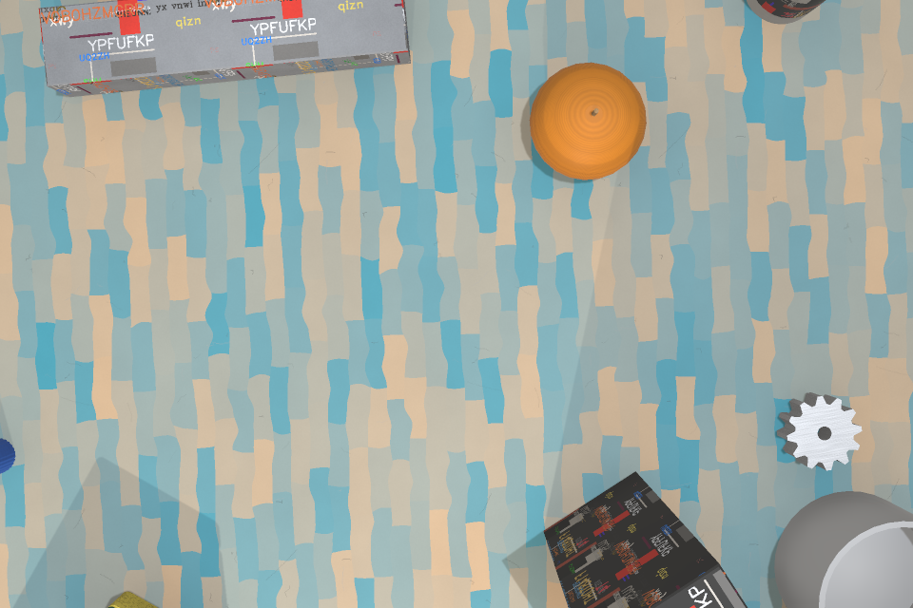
Depth of the box at (214,41) from the viewer?
A) 380 millimetres B) 589 millimetres
Answer: B
Can you tell how far the gear at (827,436) is from the camera?
A) 613 millimetres B) 393 millimetres C) 955 millimetres D) 1490 millimetres
Answer: A
What depth would a depth sensor at the camera report for the point at (282,143)?
A) 627 millimetres B) 334 millimetres
Answer: A
Guess how far the point at (585,73) is from the lens.
A) 1155 millimetres B) 576 millimetres C) 406 millimetres D) 815 millimetres
Answer: B
